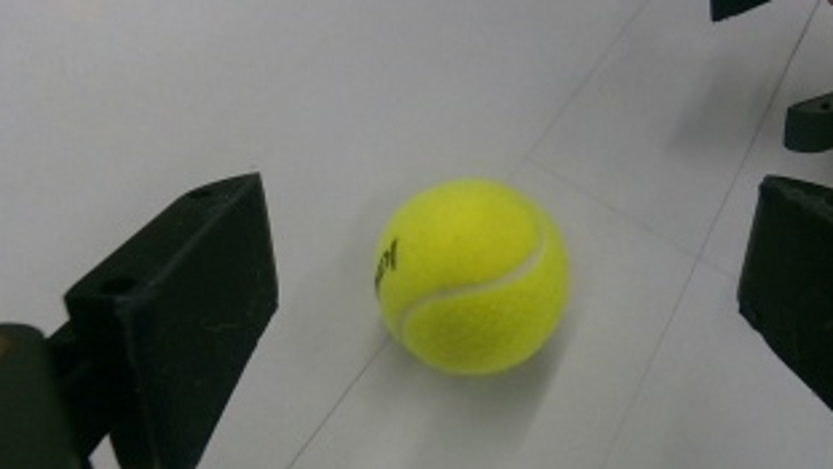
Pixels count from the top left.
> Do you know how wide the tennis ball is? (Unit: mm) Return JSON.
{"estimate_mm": 61}
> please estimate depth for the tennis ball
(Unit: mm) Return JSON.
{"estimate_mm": 171}
